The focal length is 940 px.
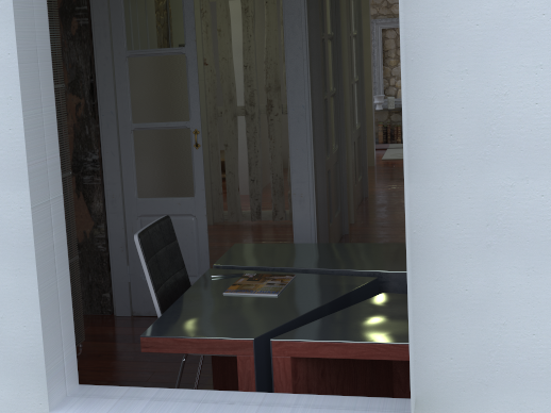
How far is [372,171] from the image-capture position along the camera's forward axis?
11.3 metres

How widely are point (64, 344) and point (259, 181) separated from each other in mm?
5863

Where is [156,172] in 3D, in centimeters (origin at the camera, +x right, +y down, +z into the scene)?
(-71, -20, 558)

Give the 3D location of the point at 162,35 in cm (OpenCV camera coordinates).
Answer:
(-66, -99, 542)

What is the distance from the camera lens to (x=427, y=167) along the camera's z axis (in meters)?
2.40

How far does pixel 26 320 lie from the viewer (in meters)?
2.69

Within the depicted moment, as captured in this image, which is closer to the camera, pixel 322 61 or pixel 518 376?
pixel 518 376

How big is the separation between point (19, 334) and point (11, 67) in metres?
0.77

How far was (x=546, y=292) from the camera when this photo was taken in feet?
7.88

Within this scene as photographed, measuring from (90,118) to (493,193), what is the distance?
3643mm

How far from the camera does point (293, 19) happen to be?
5241mm

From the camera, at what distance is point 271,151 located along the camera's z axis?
8.34 m

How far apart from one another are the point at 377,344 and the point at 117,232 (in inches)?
115

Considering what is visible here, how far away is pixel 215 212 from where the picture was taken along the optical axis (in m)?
8.54

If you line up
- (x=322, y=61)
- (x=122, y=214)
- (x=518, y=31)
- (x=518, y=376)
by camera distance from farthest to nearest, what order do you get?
(x=322, y=61) → (x=122, y=214) → (x=518, y=376) → (x=518, y=31)

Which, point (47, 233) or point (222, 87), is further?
point (222, 87)

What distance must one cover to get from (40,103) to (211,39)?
5919 mm

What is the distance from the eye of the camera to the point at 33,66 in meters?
2.42

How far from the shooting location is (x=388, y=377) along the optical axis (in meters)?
3.59

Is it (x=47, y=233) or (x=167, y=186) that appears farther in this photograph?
(x=167, y=186)

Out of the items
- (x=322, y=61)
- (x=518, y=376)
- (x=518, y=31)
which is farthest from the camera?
(x=322, y=61)

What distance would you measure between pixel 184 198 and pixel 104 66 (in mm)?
914

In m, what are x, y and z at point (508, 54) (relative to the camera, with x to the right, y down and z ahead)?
(0.56, -0.36, 2.31)
